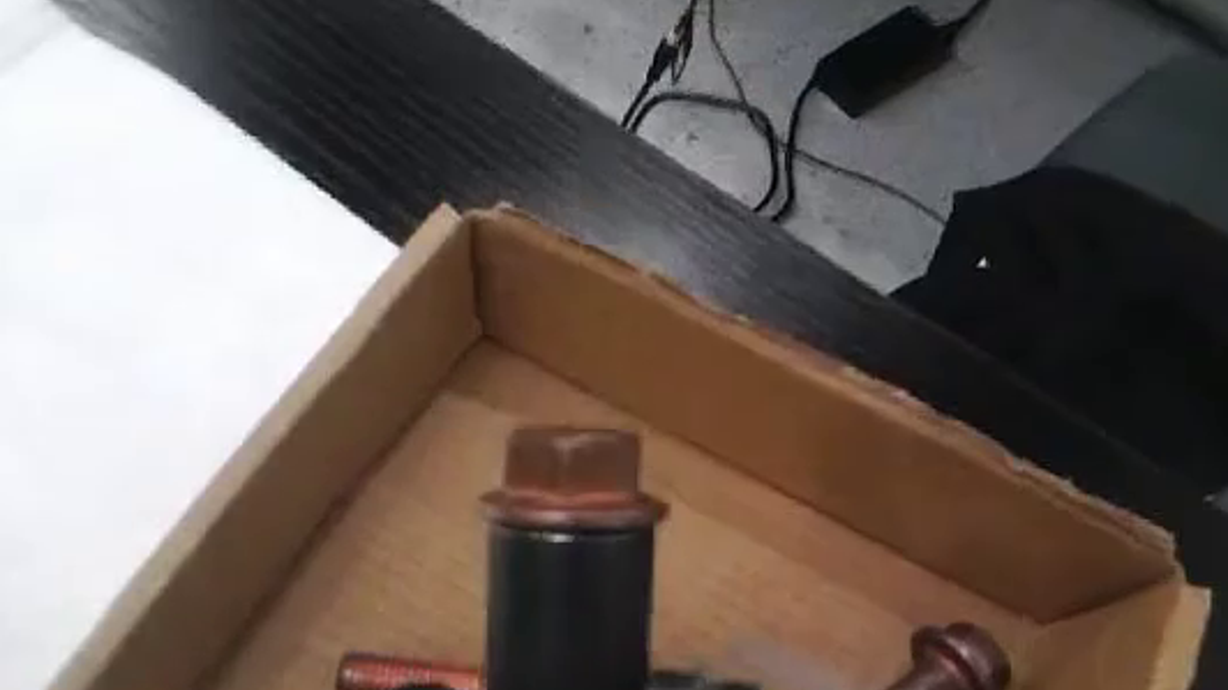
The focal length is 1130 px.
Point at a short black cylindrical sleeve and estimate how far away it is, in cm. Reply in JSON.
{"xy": [568, 672], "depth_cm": 10.6}
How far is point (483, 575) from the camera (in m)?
0.233
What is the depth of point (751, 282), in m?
0.273
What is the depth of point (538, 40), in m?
1.289
